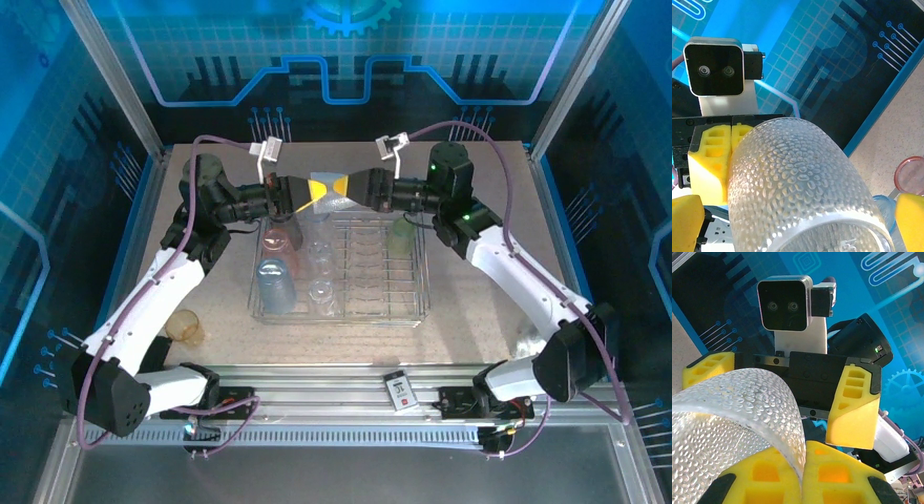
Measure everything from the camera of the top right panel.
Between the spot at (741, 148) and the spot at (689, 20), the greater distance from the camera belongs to the spot at (689, 20).
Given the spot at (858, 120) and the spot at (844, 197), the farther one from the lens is the spot at (858, 120).
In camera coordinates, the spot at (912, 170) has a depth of 291 mm.
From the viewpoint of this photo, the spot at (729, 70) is 162 mm away.
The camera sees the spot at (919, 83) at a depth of 602 mm.
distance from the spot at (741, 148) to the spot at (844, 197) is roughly 65 mm
